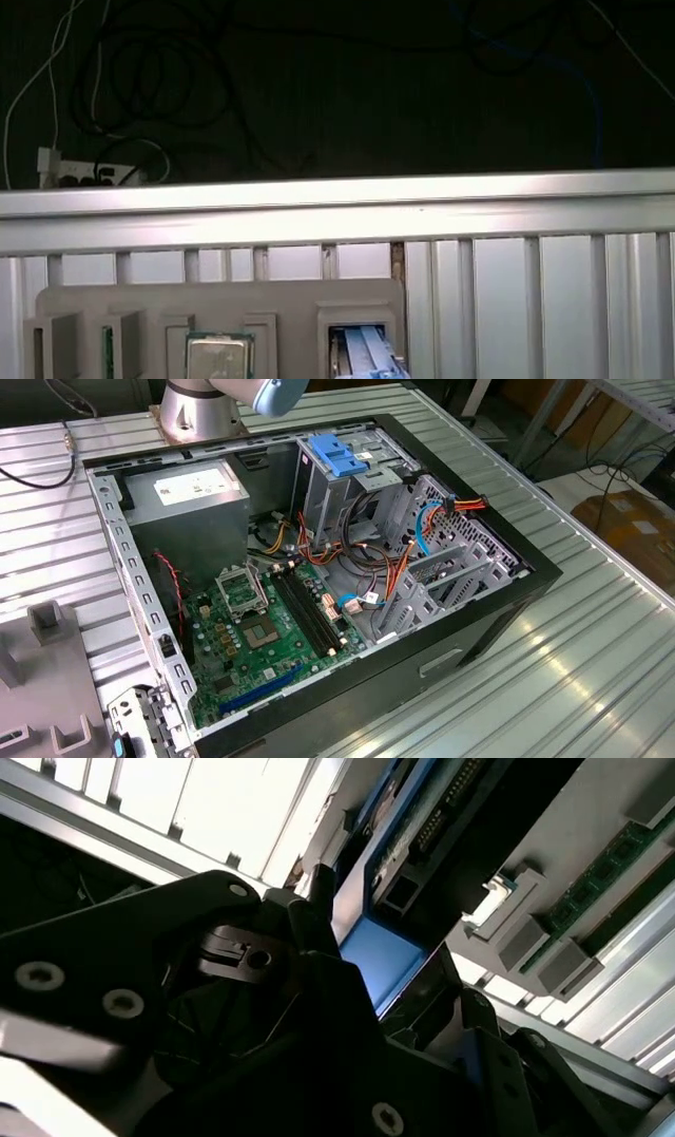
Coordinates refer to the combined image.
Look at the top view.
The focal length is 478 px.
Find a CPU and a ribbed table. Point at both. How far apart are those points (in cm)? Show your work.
CPU: pixel (220, 367), depth ≈ 25.4 cm
Ribbed table: pixel (547, 304), depth ≈ 28.0 cm
Difference across the image ≈ 18.8 cm
Depth difference = 28.0 − 25.4 = 2.6 cm
Distance = √(difference across the image² + depth difference²) = √(18.8² + 2.6²) = 19.0 cm
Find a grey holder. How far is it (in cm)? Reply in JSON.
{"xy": [292, 304], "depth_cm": 26.7}
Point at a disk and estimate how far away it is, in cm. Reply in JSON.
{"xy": [369, 358], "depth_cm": 17.6}
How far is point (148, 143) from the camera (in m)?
1.097
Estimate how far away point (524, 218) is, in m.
0.279
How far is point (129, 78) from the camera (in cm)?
109.7
